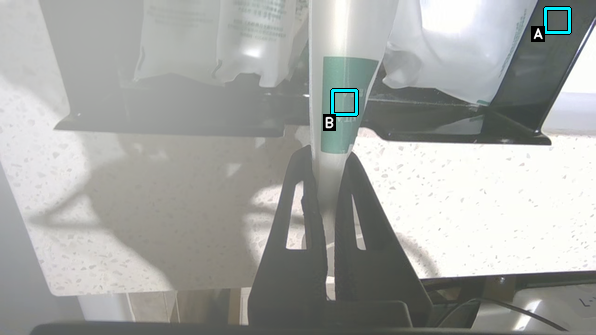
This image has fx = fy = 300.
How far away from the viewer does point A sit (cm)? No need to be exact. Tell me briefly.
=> Maybe 14 cm.
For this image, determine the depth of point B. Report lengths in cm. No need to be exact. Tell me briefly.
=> About 9 cm from the camera.
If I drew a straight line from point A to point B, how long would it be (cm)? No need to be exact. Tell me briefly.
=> Estimated: 12 cm.
